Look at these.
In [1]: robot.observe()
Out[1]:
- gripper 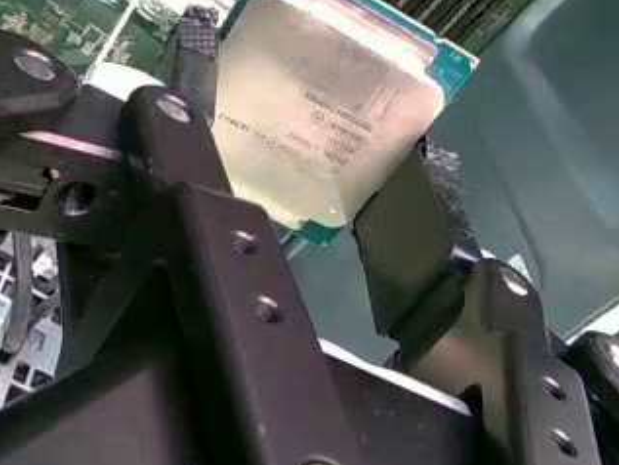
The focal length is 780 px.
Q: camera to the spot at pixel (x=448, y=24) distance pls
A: approx. 29.1cm
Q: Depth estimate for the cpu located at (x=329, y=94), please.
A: approx. 14.3cm
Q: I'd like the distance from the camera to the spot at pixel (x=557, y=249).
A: approx. 22.1cm
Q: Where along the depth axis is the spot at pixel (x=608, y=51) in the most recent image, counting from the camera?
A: approx. 24.9cm
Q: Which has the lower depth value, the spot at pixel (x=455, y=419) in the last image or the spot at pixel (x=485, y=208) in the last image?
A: the spot at pixel (x=455, y=419) in the last image
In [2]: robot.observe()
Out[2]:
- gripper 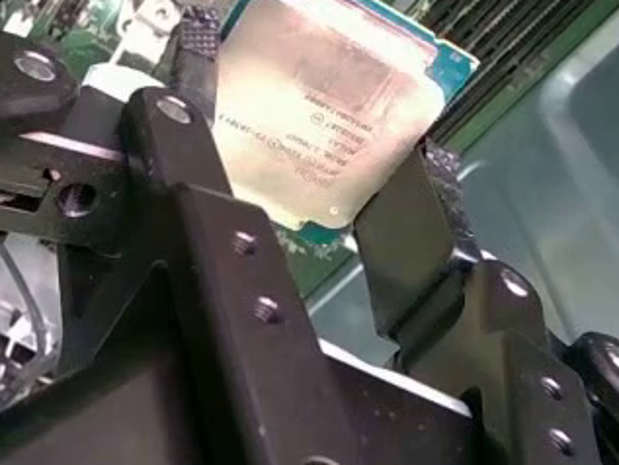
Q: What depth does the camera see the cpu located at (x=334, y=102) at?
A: approx. 14.2cm
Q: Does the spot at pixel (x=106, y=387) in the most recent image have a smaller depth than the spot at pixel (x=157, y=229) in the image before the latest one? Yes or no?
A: yes
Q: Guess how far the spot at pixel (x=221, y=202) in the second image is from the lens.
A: approx. 9.2cm
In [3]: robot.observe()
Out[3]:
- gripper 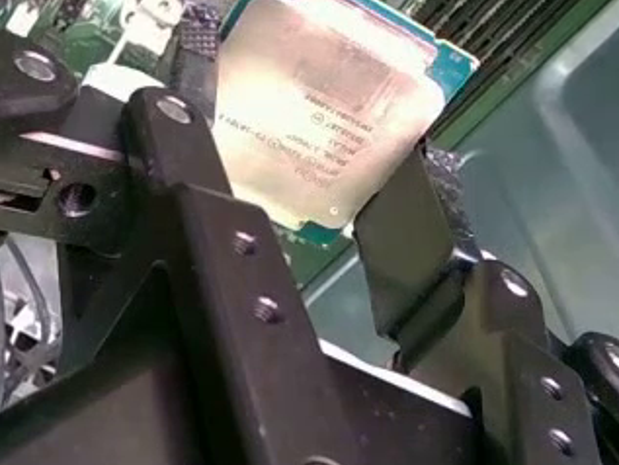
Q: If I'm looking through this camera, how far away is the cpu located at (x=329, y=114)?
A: approx. 14.6cm
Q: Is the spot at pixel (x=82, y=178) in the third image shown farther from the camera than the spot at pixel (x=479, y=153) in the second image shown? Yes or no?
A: no
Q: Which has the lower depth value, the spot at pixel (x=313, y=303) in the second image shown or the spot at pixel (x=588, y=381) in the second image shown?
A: the spot at pixel (x=588, y=381) in the second image shown
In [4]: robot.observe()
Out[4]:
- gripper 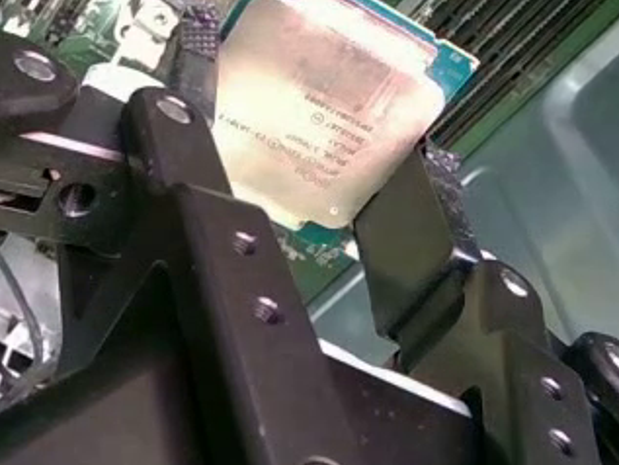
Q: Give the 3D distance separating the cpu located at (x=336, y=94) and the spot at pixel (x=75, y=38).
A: approx. 12.9cm
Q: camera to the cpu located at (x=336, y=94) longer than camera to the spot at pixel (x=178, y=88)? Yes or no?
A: yes
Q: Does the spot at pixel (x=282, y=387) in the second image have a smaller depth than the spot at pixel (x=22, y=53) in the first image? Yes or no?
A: yes
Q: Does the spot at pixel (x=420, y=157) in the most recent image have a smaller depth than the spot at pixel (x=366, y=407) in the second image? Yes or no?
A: no
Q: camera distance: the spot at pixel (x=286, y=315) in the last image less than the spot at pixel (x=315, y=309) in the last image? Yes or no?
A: yes
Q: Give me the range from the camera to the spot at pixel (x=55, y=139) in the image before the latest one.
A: approx. 10.1cm
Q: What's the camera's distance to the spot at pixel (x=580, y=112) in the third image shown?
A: approx. 24.5cm
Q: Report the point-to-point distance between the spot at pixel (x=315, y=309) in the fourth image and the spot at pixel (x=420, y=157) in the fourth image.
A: approx. 16.6cm
